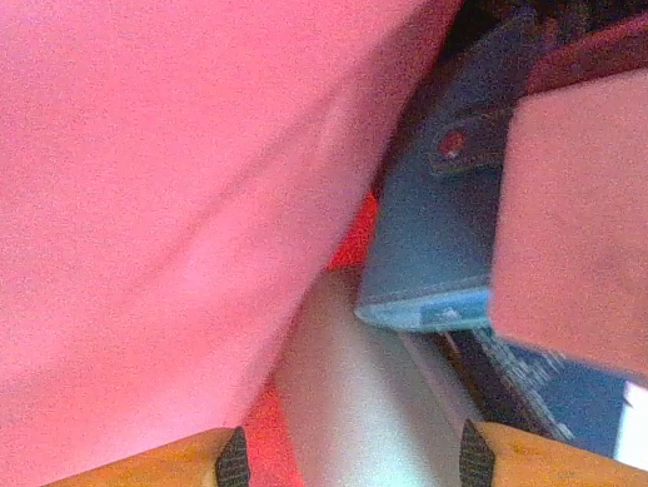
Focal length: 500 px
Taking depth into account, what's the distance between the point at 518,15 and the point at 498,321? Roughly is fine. 12 cm.
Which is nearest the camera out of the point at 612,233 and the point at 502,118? The point at 612,233.
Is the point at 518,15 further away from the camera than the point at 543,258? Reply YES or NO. YES.
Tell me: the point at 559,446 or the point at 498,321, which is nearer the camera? The point at 559,446.
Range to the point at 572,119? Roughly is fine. 9 cm.
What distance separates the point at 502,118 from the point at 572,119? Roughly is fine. 7 cm.
